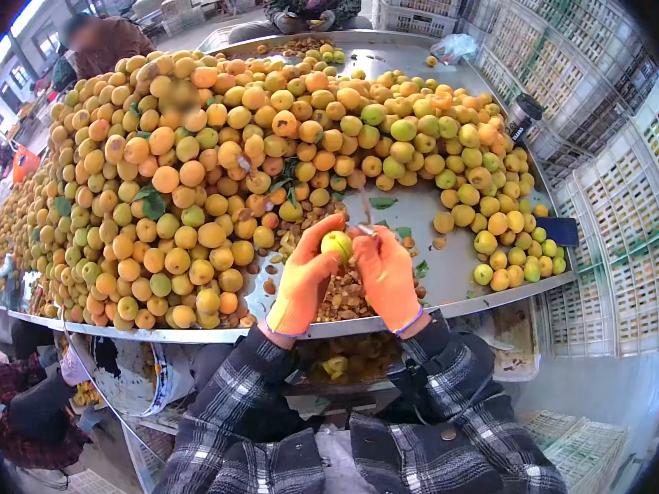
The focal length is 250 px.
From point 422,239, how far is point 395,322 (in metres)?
0.257

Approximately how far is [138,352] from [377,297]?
89.9 cm

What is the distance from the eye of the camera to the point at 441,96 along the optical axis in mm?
431

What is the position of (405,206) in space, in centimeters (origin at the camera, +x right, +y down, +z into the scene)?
(16.9, -9.1, 54.1)

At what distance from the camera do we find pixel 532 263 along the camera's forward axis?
434 mm

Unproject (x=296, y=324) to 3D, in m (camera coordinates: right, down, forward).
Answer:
(-0.042, 0.100, 0.314)

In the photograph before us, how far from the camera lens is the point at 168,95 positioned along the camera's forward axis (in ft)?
1.170

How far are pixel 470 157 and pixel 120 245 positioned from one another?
0.719m

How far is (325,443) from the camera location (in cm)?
25.2

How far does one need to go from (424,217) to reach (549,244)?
0.358 meters

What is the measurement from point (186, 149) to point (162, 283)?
0.244 metres

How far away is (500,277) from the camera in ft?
1.454

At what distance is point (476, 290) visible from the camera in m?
0.481

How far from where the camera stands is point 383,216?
528 millimetres

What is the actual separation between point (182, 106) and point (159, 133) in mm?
78

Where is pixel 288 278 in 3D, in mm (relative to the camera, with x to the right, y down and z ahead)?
(-50, 38, 304)

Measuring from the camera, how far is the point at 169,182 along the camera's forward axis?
14.15 inches

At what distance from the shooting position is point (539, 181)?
562mm
